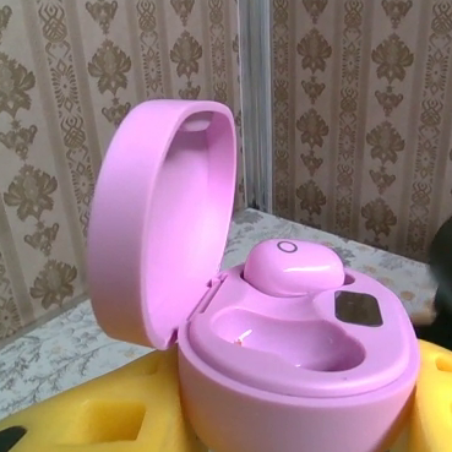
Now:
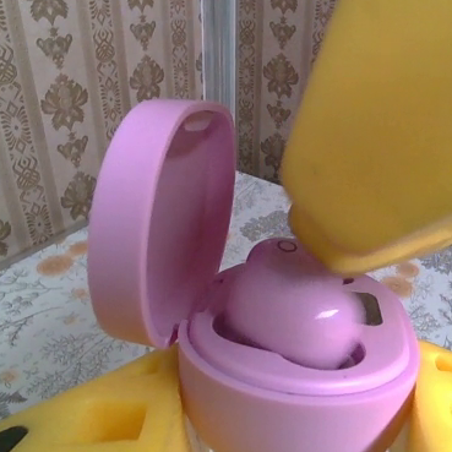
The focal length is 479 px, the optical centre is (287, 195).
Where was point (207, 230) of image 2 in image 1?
moved
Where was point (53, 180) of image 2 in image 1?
hidden
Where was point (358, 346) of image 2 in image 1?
moved
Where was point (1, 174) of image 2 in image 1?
[70, 224]
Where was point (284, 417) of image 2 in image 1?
moved
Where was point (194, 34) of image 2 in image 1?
[233, 94]
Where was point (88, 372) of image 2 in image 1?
hidden
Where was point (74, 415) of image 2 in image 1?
on the gripper
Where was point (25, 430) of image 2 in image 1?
on the gripper
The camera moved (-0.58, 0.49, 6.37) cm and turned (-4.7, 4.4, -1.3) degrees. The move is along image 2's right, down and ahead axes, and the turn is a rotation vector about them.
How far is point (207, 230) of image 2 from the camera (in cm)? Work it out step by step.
Match in image 1: it moved, so can't triangulate
Depth ≈ 10.6 cm
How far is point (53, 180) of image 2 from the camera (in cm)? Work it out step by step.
Match in image 1: hidden, so can't triangulate
Depth ≈ 63.1 cm
